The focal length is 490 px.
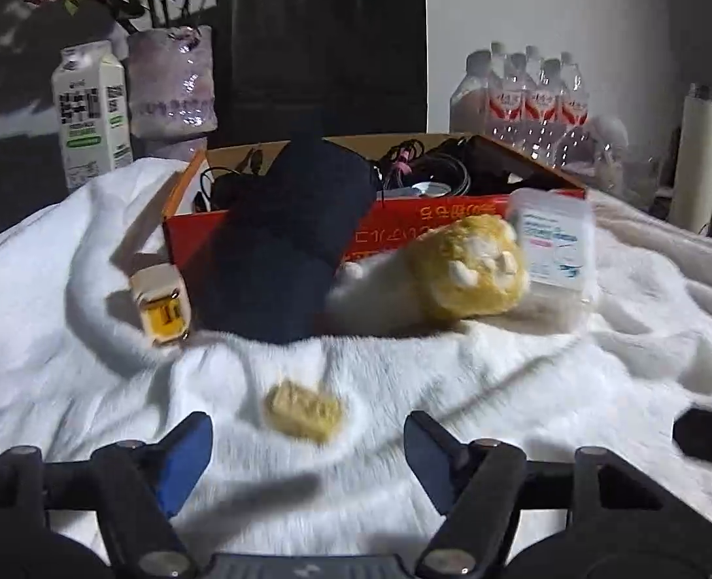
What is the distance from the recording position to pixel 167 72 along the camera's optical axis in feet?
1.750

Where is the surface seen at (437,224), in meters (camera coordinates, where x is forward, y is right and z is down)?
(0.342, 0.058, -0.046)

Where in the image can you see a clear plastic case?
(556,249)

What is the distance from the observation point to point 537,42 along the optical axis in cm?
67.4

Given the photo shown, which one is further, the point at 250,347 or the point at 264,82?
the point at 264,82

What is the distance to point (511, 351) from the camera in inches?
10.81

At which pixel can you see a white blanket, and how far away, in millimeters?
[542,386], 226 millimeters

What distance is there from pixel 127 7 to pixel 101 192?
278 mm

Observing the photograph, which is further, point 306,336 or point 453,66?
point 453,66

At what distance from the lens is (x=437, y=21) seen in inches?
25.63

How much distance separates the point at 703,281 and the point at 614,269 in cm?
9.6

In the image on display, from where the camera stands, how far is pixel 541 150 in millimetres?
728

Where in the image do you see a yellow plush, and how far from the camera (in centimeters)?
(471, 269), 24.3 centimeters

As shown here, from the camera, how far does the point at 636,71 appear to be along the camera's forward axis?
70.3 cm

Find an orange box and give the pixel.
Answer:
[418,219]

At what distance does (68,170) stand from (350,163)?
42.8 centimetres

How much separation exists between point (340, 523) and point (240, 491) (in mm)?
45

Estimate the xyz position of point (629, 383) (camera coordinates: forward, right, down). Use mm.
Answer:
(242, 156, 51)

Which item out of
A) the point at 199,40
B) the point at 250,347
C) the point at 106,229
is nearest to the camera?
the point at 250,347

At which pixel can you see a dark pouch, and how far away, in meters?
[287, 242], 0.283 meters

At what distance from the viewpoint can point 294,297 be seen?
0.922 ft

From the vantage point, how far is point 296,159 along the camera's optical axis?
293mm

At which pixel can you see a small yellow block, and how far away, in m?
(305,411), 0.227 m
